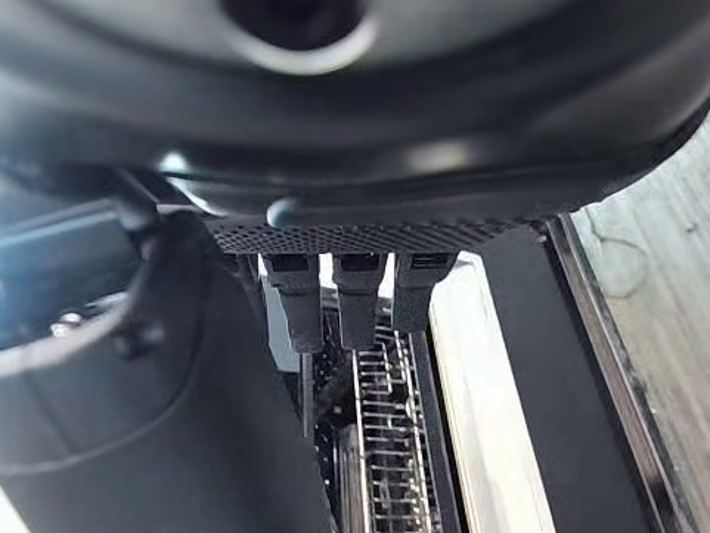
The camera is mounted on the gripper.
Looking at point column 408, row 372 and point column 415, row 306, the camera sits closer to point column 415, row 306.
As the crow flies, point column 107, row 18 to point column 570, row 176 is 2 inches.
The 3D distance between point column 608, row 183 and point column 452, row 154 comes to 1 inch.
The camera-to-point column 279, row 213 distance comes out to 3 inches.
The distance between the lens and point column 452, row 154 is 2 inches.
